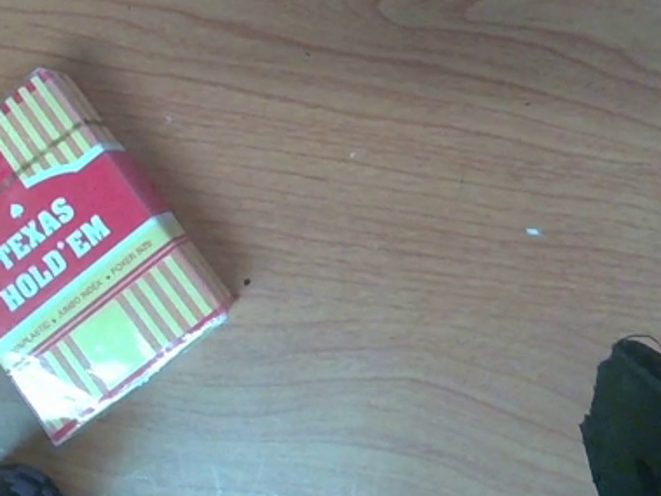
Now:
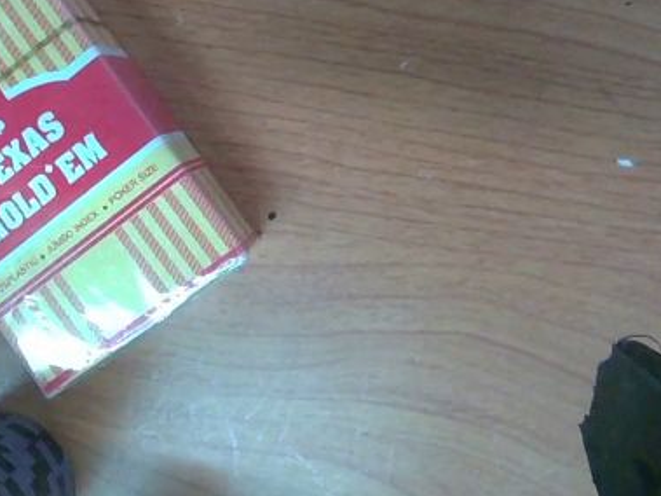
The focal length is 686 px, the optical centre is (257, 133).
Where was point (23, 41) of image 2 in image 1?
[40, 139]
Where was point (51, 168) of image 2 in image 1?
[62, 245]
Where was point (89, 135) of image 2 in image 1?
[95, 216]
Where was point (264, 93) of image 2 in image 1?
[239, 179]
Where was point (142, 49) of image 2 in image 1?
[137, 144]
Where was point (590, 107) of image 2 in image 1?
[503, 187]
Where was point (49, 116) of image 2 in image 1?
[61, 201]
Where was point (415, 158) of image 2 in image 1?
[364, 231]
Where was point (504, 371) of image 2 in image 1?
[445, 410]
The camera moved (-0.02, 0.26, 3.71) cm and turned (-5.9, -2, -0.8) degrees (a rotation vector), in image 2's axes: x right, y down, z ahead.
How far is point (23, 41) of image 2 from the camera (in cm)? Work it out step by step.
Same point in image 1: (40, 139)
Lens distortion: small
Corrected for the turn = (40, 139) rotated by (5.9, 2, 0.8) degrees = (66, 66)
Disparity in x = 66 - 23 = 43 px
Pixels from centre = 66 - 257 = -191 px
Depth = (focal length · move right - pixels from centre · move ahead) / disparity = (686 · (-0.02) - (-191) · 3.71) / 43 = (-13.72 - (-708.61)) / 43 = 694.89 / 43 = 16.2 cm
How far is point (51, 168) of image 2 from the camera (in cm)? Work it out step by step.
Same point in image 1: (62, 245)
Lens distortion: small
Corrected for the turn = (62, 245) rotated by (5.9, 2, 0.8) degrees = (89, 170)
Disparity in x = 89 - 51 = 38 px
Pixels from centre = 89 - 257 = -168 px
Depth = (focal length · move right - pixels from centre · move ahead) / disparity = (686 · (-0.02) - (-168) · 3.71) / 38 = (-13.72 - (-623.28)) / 38 = 609.56 / 38 = 16.0 cm
